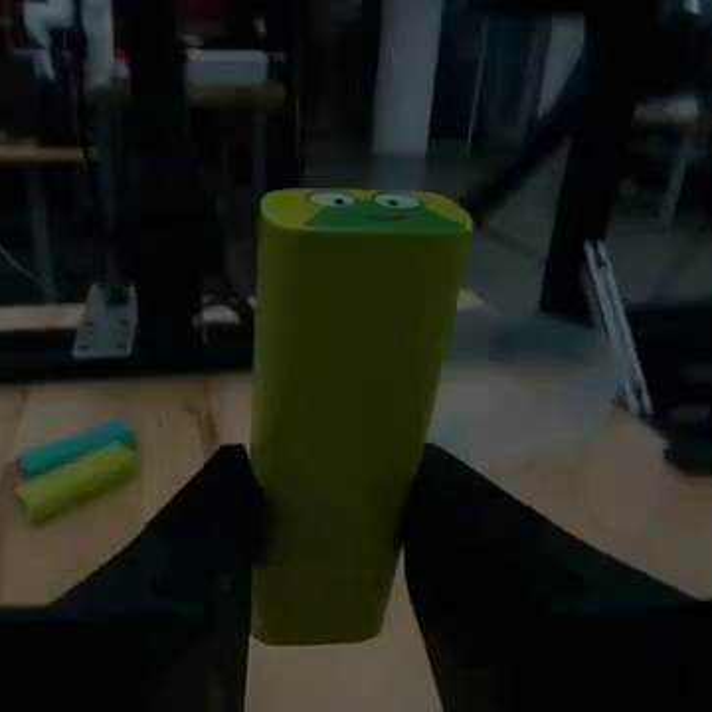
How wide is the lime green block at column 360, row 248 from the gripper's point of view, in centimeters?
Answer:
2.3 cm.
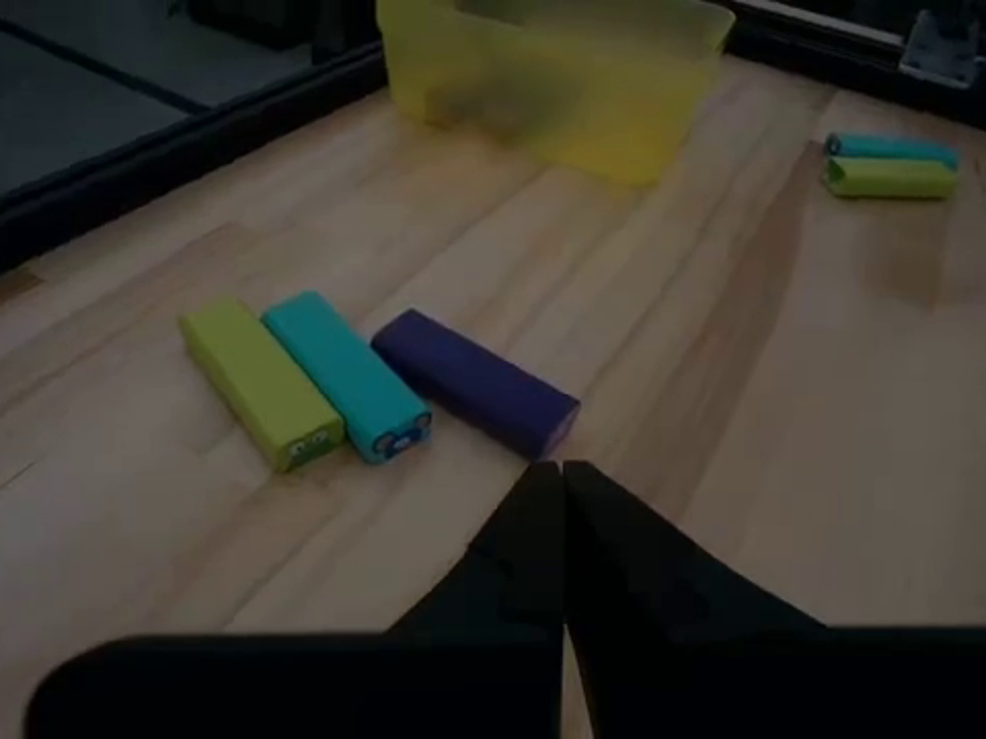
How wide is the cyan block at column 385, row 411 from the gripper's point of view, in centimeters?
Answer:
2.3 cm.
